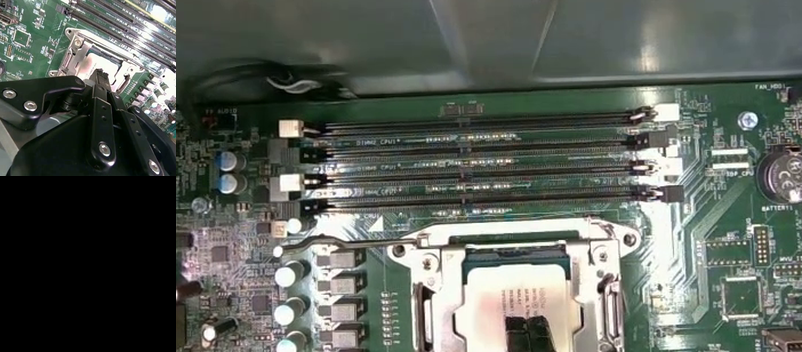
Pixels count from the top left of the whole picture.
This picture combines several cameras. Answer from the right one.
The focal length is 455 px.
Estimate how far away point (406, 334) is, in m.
0.184
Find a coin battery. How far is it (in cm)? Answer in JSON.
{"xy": [786, 174], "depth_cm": 18.0}
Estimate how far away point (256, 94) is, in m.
0.179
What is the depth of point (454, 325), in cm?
17.7
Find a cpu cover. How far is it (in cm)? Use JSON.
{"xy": [429, 298], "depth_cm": 18.1}
